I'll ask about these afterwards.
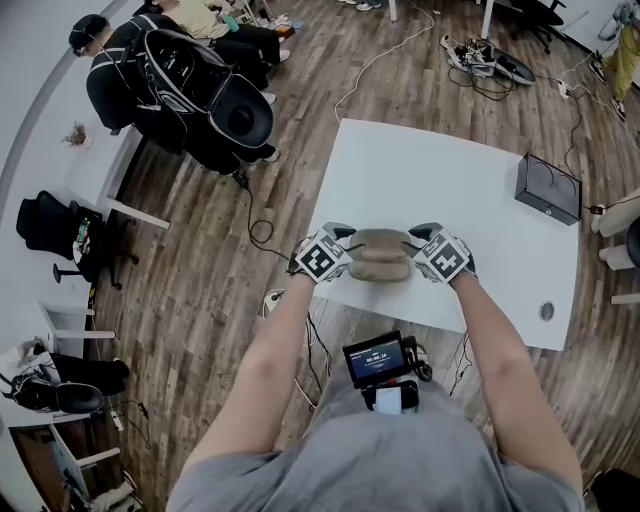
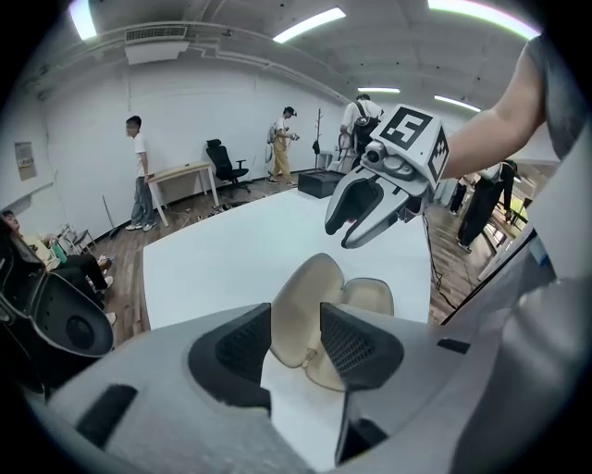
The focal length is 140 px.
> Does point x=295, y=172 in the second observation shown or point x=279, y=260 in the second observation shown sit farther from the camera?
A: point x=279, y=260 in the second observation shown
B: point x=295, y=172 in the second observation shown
B: point x=295, y=172 in the second observation shown
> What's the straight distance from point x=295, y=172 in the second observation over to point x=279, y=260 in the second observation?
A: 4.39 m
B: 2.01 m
A: 4.39 m
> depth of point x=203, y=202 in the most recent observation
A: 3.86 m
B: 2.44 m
B: 2.44 m
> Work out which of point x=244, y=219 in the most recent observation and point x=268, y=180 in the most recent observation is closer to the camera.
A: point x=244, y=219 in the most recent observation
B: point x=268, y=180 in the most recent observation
A: point x=244, y=219 in the most recent observation
